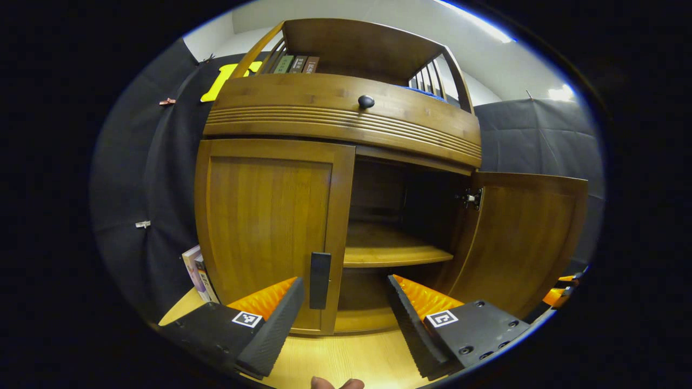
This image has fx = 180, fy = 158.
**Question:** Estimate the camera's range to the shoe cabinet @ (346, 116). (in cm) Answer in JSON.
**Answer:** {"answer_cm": 25.3}

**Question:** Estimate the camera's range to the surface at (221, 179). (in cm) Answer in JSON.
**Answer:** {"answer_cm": 23.7}

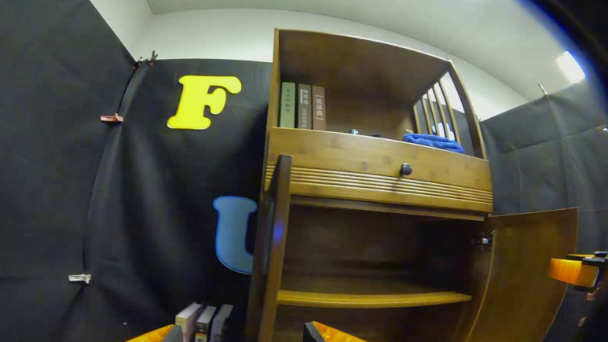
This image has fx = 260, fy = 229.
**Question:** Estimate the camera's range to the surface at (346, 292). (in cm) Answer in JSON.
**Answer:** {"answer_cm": 51.6}

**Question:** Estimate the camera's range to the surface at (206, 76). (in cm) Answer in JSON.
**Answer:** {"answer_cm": 106.7}

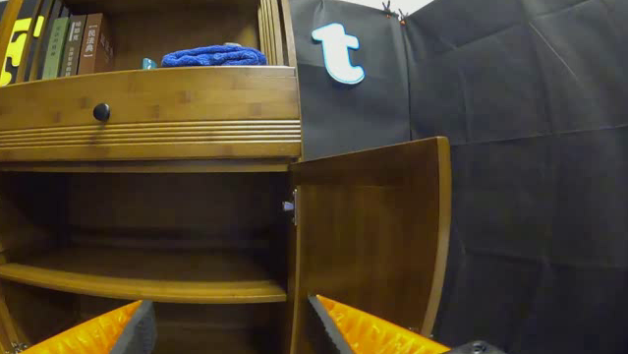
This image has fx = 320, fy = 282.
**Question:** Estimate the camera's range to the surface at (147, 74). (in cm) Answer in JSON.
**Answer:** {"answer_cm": 26.0}

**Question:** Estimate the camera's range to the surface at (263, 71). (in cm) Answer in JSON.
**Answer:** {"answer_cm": 29.4}

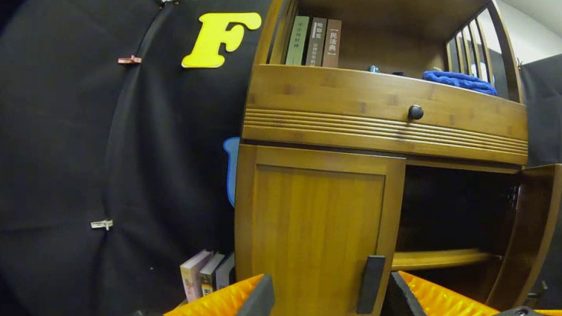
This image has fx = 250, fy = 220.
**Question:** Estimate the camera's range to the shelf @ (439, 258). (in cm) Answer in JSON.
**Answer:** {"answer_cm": 37.1}

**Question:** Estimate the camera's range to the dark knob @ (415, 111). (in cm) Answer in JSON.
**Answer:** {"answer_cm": 34.9}

